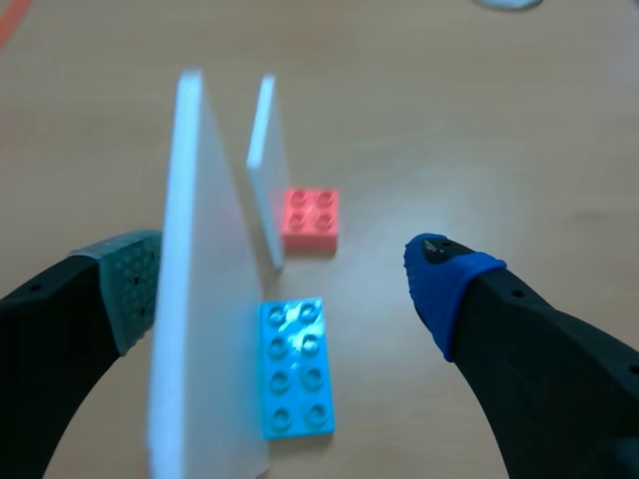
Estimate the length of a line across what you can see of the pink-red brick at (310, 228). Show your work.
Actual span ≈ 4.0 cm
Edges: (309, 253), (312, 189)
Span in pixels = √((312 − 309)² + (253 − 189)²) = 64 px
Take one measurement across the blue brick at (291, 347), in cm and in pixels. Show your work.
Actual span ≈ 6.4 cm
Edges: (288, 299), (299, 435)
Span in pixels = √((299 − 288)² + (435 − 299)²) = 136 px
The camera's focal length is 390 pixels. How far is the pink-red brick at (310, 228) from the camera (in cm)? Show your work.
Depth = focal length × actual span ÷ span in pixels = 390 × 4.0 ÷ 64 = 24.4 cm
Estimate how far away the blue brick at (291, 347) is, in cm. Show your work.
Depth = focal length × actual span ÷ span in pixels = 390 × 6.4 ÷ 136 = 18.4 cm
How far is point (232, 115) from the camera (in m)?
0.31
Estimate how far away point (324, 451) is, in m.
0.19
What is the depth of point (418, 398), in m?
0.21
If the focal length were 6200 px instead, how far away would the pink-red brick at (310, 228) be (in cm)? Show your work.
Depth = focal length × actual span ÷ span in pixels = 6200 × 4.0 ÷ 64 = 387.5 cm
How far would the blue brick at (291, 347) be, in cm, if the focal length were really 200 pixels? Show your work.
Depth = focal length × actual span ÷ span in pixels = 200 × 6.4 ÷ 136 = 9.4 cm
